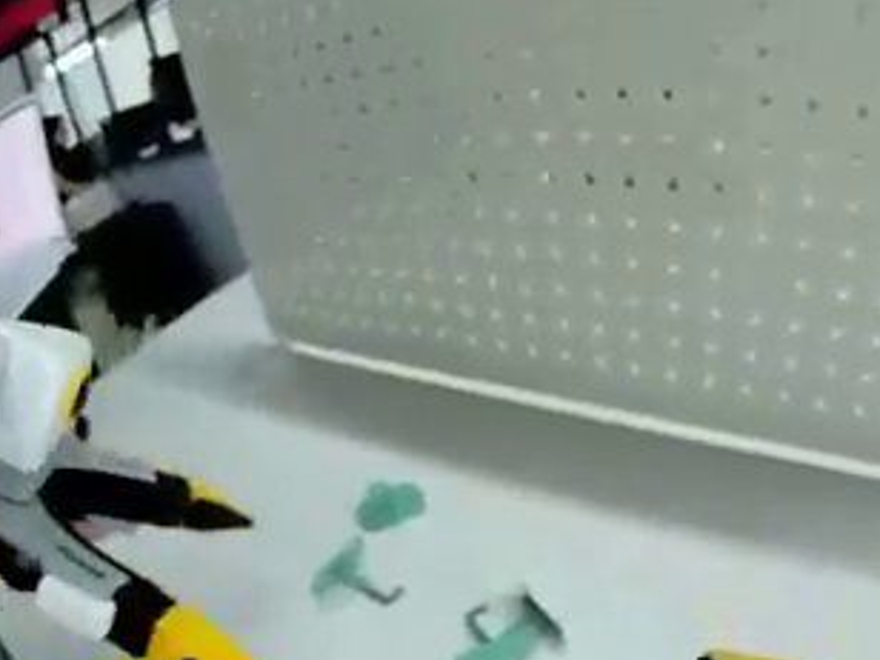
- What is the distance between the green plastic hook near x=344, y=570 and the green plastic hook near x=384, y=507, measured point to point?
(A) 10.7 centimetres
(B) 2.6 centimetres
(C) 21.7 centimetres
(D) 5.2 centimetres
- D
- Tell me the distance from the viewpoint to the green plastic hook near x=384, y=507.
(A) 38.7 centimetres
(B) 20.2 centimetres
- A
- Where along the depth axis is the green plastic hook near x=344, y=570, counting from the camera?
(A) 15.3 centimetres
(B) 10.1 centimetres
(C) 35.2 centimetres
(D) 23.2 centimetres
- C
